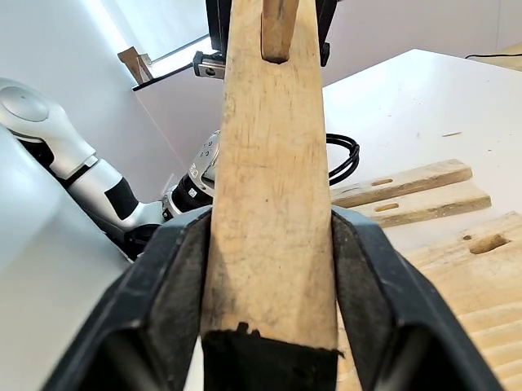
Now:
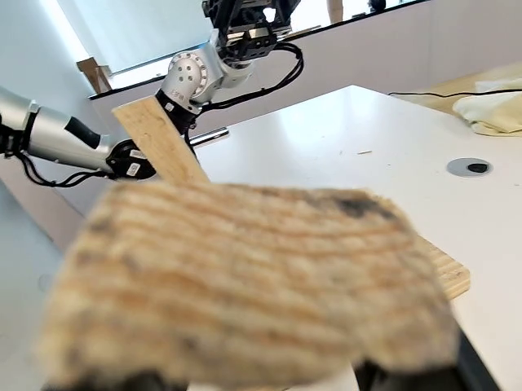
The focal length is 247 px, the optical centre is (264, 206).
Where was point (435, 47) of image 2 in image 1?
[505, 0]
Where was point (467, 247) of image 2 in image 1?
out of view
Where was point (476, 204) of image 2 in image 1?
out of view
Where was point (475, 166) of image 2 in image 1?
out of view
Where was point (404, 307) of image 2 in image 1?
moved
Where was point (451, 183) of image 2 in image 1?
out of view
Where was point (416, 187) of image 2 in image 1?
out of view
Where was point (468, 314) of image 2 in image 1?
out of view
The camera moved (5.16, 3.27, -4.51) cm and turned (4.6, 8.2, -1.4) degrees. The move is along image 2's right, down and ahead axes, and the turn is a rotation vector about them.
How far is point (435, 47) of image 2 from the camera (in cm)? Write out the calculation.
Same point in image 1: (505, 0)
Lens distortion: too large to triangulate
Depth ≈ 165.6 cm
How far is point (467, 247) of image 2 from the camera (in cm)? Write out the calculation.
Same point in image 1: out of view, so can't triangulate
Depth ≈ 28.1 cm
